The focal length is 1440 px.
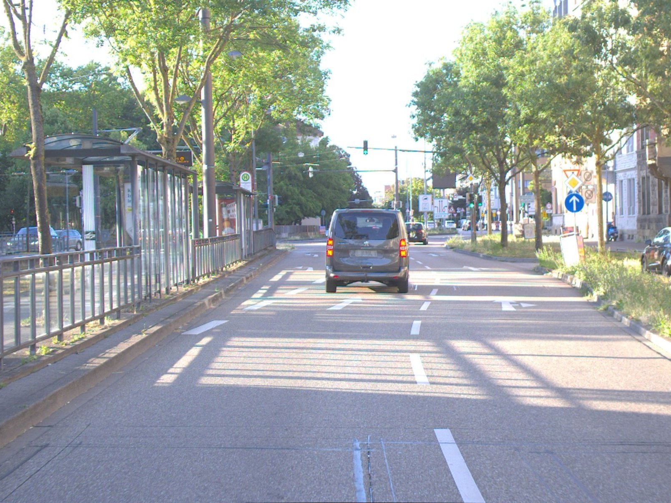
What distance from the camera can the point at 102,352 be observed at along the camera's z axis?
15.1 metres

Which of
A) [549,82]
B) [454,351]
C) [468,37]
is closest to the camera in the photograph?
[454,351]

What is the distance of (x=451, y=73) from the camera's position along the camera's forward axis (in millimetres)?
66608

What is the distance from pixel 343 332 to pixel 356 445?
967 cm

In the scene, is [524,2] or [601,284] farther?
[524,2]

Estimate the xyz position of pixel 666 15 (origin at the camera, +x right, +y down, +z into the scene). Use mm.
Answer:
(7552, -5357, 32735)

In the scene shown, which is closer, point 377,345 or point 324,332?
point 377,345

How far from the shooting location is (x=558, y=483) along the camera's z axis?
8.45 m

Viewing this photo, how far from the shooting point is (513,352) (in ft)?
55.7

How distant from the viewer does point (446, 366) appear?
50.2ft

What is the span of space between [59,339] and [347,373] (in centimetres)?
334

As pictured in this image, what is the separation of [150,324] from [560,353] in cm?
552

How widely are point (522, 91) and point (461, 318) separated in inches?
911

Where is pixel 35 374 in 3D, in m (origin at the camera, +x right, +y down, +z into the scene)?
(-2.64, 1.07, 12.69)

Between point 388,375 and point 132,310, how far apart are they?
684cm

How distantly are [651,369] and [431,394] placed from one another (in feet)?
10.9

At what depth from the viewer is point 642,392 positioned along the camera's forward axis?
13.1 metres

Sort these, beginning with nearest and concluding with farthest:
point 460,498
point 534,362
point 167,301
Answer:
1. point 460,498
2. point 534,362
3. point 167,301

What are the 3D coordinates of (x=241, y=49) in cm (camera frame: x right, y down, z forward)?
(-231, -494, 3541)

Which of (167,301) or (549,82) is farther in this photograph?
(549,82)

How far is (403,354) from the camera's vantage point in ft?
54.4

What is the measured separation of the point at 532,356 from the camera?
16316 millimetres

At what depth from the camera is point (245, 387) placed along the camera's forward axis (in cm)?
1332
